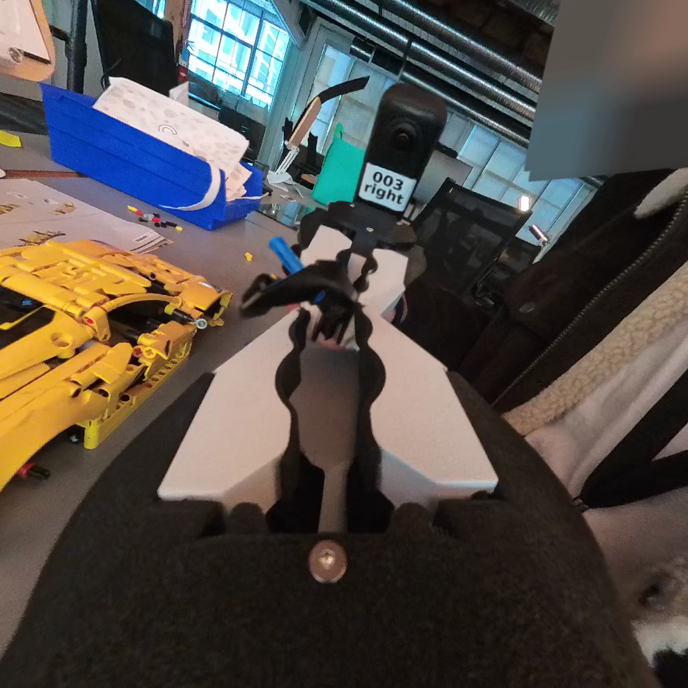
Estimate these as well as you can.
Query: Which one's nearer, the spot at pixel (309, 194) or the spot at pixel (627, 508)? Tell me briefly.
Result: Closer: the spot at pixel (627, 508)
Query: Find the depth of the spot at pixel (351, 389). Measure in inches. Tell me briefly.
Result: Maybe 13 in.
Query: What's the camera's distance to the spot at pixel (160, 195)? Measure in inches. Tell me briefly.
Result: It's about 20 in away.
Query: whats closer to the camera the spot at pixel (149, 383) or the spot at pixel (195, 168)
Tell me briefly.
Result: The spot at pixel (149, 383) is closer to the camera.
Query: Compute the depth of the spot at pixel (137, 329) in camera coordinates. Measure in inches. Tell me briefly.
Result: The camera is 8 in from the spot at pixel (137, 329).
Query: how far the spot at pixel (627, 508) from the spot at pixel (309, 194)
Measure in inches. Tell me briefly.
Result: ~63 in
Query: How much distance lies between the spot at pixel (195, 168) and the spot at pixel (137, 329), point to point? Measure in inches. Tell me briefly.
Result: About 15 in.
